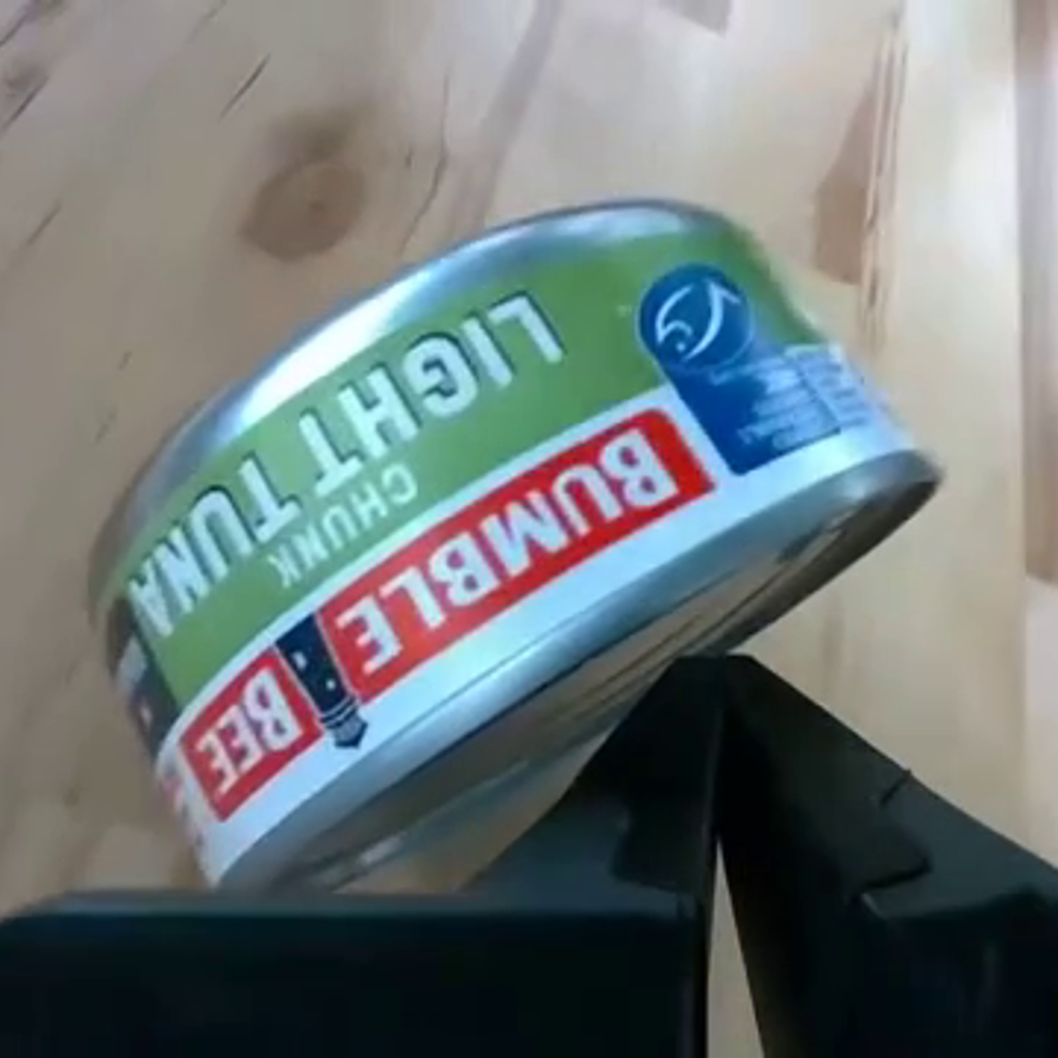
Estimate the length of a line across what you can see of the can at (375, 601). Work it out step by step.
Physical span ≈ 6.7 cm
Edges: (156, 773), (779, 287)
Apparent span = √((779 - 156)² + (773 - 287)²) = 790 px
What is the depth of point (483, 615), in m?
0.07
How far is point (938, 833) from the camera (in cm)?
6.5
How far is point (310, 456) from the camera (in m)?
0.07
